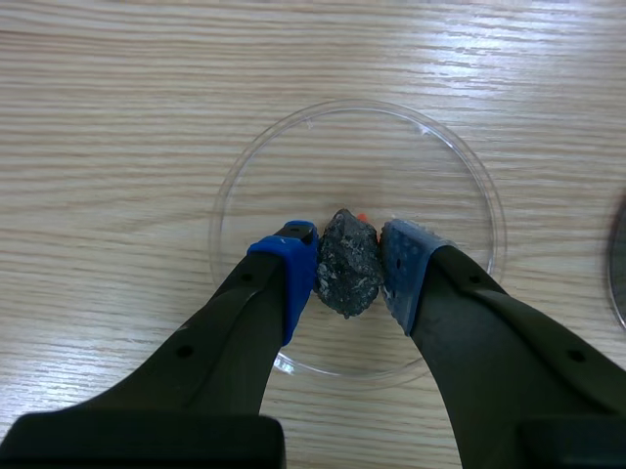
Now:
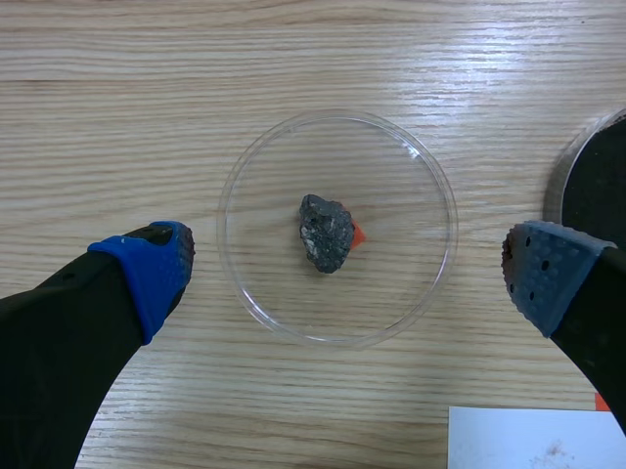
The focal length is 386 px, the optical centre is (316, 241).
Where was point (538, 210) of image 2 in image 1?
[602, 239]
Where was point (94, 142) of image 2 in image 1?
[60, 116]
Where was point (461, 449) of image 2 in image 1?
out of view
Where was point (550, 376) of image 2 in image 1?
hidden
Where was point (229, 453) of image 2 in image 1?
out of view
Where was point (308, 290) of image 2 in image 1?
[318, 314]
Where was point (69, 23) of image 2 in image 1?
out of view
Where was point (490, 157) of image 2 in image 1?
[552, 170]
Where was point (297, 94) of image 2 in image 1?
[319, 72]
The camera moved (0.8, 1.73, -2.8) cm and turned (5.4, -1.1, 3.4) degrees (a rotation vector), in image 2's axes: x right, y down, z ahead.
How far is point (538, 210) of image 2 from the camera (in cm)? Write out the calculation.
Match in image 1: (602, 239)
Lens distortion: small
Corrected for the turn = (602, 239) rotated by (-5.4, 1.1, -3.4) degrees = (615, 258)
Parallax in x = 615 - 538 = 77 px
Pixels from centre = 615 - 316 = 299 px
Depth = (focal length * move right - pixels from centre * move ahead) / parallax = (386 * 0.8 - 299 * (-2.8)) / 77 = (308.8 - (-837.2)) / 77 = 1146 / 77 = 14.9 cm
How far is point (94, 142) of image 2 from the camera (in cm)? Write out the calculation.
Match in image 1: (60, 116)
Lens distortion: small
Corrected for the turn = (60, 116) rotated by (-5.4, 1.1, -3.4) degrees = (71, 171)
Parallax in y = 171 - 142 = 29 px
Pixels from centre = 171 - 241 = -70 px
Depth = (focal length * move down - pixels from centre * move ahead) / parallax = (386 * 1.73 - (-70) * (-2.8)) / 29 = (667.78 - 196) / 29 = 471.78 / 29 = 16.3 cm
